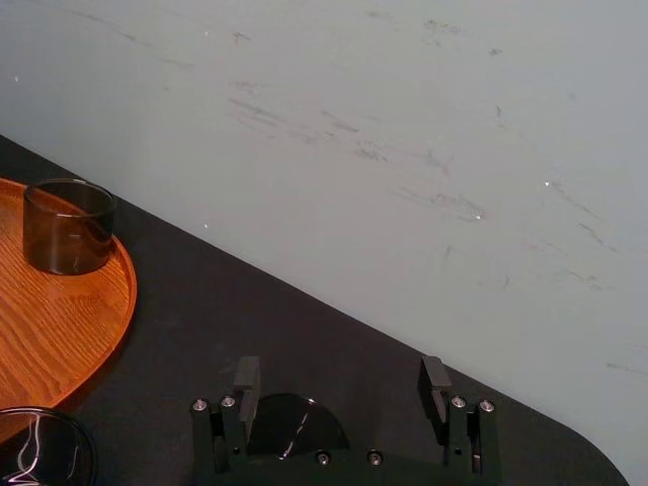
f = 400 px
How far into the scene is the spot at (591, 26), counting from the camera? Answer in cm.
The depth is 30.3cm.
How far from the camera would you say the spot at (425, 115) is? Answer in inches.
14.2in from the camera.
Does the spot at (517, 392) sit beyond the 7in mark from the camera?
yes
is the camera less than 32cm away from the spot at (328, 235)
no
